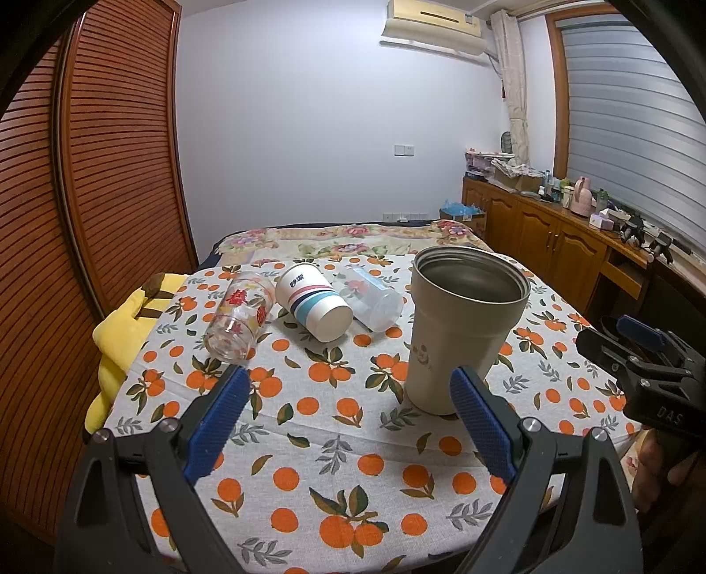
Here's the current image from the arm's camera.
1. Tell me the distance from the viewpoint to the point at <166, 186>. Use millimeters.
I'd say 933 mm.
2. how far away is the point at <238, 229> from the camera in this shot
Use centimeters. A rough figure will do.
It's 217 cm away.
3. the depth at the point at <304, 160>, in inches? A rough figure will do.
Depth: 78 in.
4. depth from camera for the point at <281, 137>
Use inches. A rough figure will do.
The depth is 72 in.
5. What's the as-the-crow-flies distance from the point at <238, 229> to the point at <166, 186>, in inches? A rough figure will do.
~49 in
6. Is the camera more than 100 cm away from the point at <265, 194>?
Yes.
